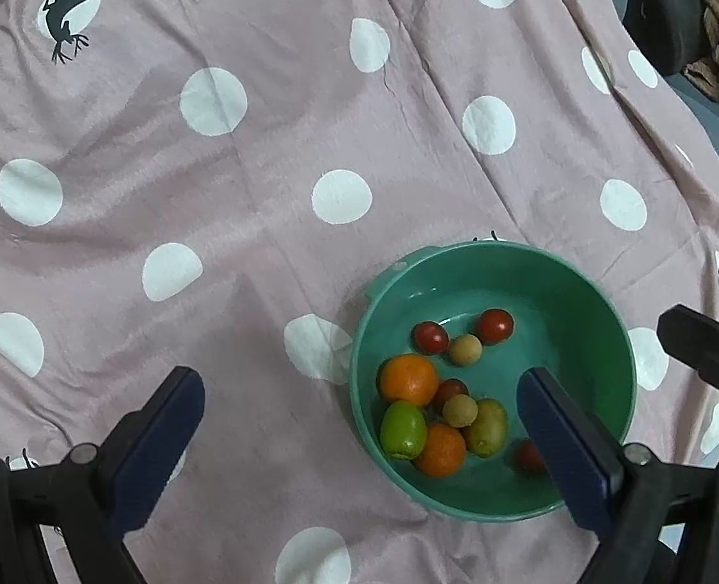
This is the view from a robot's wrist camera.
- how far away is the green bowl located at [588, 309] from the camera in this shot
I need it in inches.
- 10.9in
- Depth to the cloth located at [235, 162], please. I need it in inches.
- 14.7in
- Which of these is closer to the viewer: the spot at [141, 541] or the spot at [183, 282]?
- the spot at [141, 541]
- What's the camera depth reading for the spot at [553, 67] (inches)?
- 14.9in
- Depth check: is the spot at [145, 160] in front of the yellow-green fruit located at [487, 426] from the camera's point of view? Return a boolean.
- false
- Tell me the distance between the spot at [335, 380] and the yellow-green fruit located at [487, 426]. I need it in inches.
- 4.8in
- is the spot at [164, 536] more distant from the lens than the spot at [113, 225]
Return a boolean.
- false
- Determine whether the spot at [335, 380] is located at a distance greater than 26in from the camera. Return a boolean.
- false
